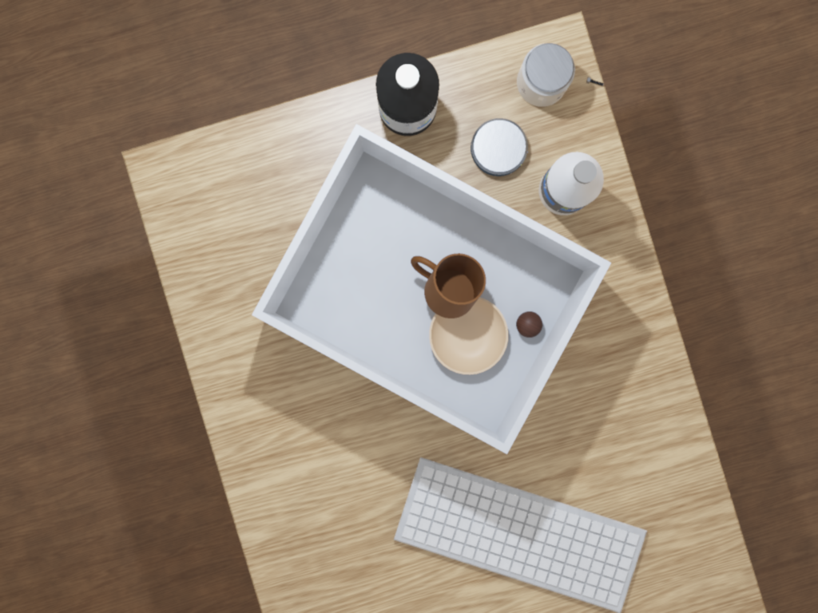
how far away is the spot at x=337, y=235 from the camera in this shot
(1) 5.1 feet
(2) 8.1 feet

(2) 8.1 feet

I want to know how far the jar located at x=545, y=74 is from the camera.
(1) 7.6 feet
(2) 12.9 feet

(1) 7.6 feet

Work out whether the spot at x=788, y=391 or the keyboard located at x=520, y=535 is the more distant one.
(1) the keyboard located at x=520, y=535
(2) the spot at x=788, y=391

(2) the spot at x=788, y=391

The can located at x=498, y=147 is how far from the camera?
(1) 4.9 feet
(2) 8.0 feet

(2) 8.0 feet

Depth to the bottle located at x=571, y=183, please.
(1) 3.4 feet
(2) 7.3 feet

(2) 7.3 feet

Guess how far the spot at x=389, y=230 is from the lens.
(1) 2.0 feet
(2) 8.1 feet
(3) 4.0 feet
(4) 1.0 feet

(2) 8.1 feet

